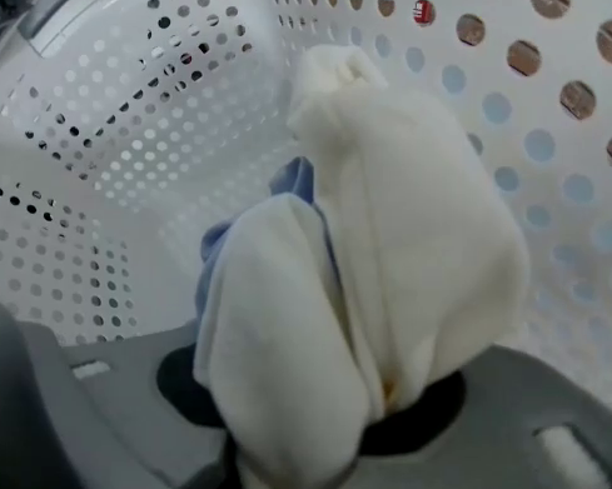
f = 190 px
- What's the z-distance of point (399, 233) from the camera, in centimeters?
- About 6.4cm
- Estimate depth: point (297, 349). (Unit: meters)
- About 0.059m
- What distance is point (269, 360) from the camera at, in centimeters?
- About 6.1cm
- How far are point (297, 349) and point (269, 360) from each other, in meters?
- About 0.011m
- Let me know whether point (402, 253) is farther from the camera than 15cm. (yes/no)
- No
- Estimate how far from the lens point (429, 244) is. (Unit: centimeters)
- About 6.0cm
